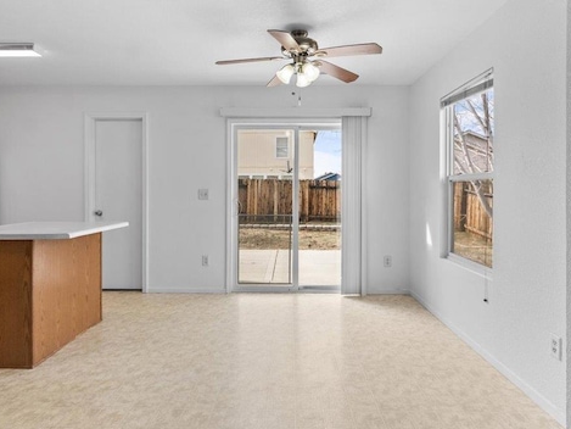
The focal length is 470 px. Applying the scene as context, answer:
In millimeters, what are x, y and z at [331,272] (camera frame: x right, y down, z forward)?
(558, 697, 5656)

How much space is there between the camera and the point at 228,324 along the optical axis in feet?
13.5

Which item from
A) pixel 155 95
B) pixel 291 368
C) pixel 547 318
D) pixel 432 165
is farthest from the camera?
pixel 155 95

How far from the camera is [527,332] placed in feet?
8.93

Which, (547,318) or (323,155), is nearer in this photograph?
(547,318)

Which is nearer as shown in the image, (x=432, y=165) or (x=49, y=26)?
(x=49, y=26)

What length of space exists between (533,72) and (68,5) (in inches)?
116

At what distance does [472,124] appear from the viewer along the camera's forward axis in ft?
12.3

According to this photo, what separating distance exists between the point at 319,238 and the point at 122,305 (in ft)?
7.58

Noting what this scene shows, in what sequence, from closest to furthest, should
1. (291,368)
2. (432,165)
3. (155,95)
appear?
(291,368), (432,165), (155,95)

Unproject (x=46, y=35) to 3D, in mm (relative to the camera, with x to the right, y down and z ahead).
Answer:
(-1899, -1419, 3722)

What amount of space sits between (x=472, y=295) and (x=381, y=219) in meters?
1.93

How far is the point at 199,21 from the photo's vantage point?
11.1 feet

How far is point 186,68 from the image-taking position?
4.62 meters

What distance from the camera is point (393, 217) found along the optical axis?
212 inches

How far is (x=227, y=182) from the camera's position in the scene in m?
5.39

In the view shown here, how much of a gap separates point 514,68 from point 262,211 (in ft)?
10.5

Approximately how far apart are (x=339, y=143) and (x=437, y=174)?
1.45m

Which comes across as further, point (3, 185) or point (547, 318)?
point (3, 185)

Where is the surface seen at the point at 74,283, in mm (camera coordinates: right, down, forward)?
(-1666, 544, 3713)

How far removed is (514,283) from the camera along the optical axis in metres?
2.88

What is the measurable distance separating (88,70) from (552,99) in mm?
4137

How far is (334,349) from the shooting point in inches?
137
